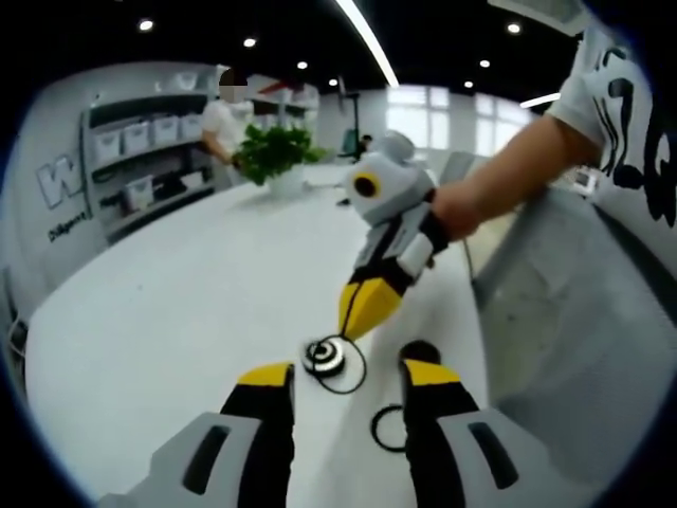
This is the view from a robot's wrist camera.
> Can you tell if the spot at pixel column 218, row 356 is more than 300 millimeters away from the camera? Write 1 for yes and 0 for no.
0
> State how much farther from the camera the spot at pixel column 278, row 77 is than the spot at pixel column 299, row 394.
Close to 2823 millimeters.
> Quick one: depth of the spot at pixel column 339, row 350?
Its depth is about 205 millimeters.
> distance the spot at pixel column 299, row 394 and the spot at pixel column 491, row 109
Estimated: 5412 millimeters.
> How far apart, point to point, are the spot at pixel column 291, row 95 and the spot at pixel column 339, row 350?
Around 3964 millimeters.
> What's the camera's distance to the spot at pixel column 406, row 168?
190 millimeters.
